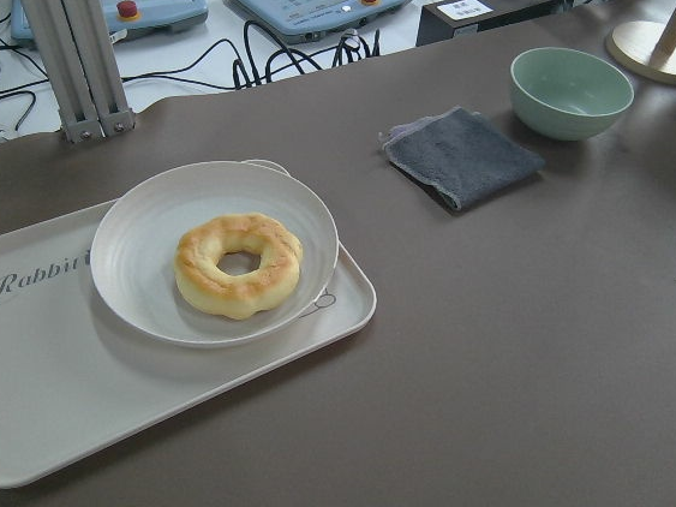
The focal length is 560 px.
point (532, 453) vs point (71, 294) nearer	point (532, 453)
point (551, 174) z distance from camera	23.2 in
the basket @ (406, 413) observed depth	no basket in view
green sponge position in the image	not in view
